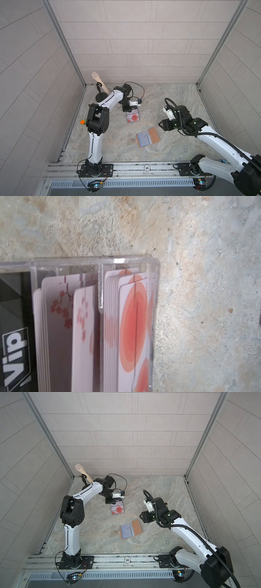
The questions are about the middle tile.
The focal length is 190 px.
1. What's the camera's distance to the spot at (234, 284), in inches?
7.2 in
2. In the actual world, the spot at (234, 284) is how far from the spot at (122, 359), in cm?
11.7 cm
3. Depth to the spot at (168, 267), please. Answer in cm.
16.2 cm
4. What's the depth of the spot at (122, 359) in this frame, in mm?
112 mm
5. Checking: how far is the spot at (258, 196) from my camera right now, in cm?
17.7 cm
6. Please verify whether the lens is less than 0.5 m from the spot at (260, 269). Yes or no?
yes
